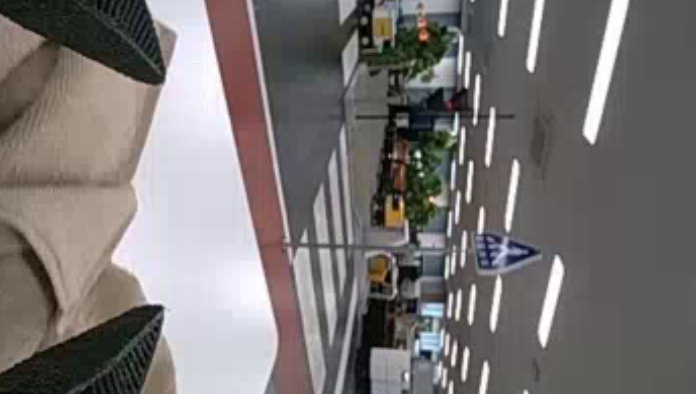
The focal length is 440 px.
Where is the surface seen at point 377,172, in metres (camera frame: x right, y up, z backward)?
(0.748, 0.630, -11.339)

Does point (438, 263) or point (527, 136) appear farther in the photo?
point (438, 263)

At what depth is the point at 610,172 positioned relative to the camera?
147.67 inches

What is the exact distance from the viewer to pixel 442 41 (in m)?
9.296

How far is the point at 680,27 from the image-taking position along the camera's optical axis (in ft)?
9.043

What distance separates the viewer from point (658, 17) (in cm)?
301.0

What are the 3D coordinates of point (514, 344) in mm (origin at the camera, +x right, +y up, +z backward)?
(2587, -2293, -6848)

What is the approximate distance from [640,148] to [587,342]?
78.30 inches

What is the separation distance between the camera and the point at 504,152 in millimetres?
7828

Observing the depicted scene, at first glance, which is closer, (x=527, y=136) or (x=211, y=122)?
(x=211, y=122)

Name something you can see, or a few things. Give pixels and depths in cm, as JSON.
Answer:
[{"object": "grey ceiling", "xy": [678, 186], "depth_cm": 277.9}]

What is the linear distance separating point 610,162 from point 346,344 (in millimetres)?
4709

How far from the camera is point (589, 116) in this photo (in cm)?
403.5

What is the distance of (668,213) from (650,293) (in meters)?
0.626

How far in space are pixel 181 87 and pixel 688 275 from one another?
10.593 ft

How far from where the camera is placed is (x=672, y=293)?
2858 mm

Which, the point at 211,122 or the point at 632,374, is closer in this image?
the point at 211,122

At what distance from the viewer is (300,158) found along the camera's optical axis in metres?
4.251
